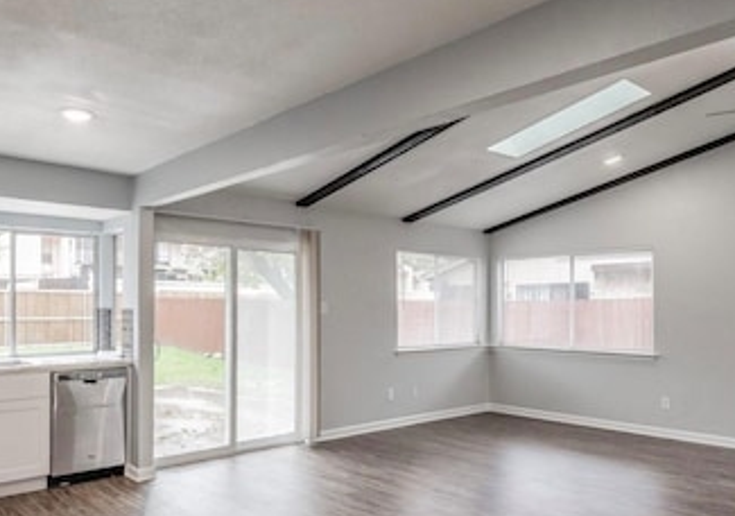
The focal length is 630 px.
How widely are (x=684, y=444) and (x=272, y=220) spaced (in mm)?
4796

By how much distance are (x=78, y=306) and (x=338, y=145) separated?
332 centimetres

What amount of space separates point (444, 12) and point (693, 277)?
18.3 feet

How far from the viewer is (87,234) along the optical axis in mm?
5525

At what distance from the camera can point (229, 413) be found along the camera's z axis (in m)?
5.73

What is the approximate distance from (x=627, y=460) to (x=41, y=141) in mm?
5578

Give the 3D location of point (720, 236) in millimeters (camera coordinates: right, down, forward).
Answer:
(3505, -147, 6983)

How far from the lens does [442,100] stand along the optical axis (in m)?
2.89

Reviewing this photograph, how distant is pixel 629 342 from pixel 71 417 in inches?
237

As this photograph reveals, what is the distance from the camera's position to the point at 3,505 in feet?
12.9

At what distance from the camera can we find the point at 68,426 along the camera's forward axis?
176 inches

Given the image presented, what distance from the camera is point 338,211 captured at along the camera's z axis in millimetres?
6864

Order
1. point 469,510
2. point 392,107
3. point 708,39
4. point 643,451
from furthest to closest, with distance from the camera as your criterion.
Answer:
point 643,451, point 469,510, point 392,107, point 708,39

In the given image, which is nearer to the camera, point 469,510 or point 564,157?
point 469,510

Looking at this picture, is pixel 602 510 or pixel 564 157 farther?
pixel 564 157

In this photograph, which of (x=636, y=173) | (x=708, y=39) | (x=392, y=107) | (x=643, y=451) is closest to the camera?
(x=708, y=39)

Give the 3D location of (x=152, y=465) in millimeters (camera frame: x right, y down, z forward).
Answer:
(-1784, 1711, 4842)

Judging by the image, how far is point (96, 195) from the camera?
4827mm

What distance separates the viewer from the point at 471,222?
835 centimetres

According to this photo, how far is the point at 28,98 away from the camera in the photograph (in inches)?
129

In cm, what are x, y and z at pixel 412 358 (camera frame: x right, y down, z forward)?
(50, 124, 759)

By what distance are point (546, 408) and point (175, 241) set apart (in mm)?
5138

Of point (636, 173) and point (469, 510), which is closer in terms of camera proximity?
point (469, 510)
